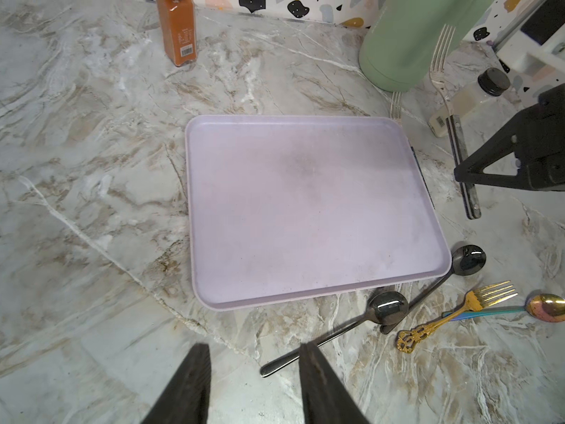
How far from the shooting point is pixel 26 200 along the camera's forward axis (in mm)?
252

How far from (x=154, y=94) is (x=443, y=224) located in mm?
498

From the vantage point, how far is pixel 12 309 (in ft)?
0.711

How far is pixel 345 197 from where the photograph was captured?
37.4 cm

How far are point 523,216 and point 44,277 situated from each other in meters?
0.733

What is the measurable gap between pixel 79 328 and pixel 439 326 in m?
0.449

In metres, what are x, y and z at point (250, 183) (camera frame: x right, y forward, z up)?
(-0.047, 0.337, 0.037)

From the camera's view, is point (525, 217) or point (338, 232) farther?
point (525, 217)

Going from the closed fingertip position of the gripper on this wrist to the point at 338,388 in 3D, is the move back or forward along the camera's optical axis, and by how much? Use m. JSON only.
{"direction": "back", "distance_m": 0.023}

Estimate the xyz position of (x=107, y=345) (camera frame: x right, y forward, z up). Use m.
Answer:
(-0.187, 0.231, -0.133)

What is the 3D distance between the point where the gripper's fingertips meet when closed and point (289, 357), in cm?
21.5

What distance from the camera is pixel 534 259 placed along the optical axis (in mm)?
444

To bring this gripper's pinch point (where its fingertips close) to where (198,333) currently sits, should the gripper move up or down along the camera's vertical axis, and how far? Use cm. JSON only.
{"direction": "down", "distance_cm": 7.8}

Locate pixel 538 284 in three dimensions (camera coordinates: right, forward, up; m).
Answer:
(0.412, 0.428, -0.111)

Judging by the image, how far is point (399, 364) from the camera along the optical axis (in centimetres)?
31.7

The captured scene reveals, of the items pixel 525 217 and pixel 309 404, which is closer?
pixel 309 404

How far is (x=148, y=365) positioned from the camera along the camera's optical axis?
0.775ft

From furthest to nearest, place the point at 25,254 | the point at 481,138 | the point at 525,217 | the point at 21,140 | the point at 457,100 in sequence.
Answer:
the point at 481,138
the point at 525,217
the point at 457,100
the point at 21,140
the point at 25,254

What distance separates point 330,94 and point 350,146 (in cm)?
10.6

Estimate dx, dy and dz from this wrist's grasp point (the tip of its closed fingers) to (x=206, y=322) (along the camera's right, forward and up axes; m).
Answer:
(-0.080, 0.173, -0.068)

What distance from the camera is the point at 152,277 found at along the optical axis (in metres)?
0.265

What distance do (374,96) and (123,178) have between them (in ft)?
1.491

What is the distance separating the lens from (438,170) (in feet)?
1.490

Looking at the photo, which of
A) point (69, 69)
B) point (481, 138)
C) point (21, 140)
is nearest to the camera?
point (21, 140)

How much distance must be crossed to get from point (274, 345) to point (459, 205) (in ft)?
1.261

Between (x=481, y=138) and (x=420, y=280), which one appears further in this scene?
(x=481, y=138)

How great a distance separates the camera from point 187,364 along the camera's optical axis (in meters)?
0.076
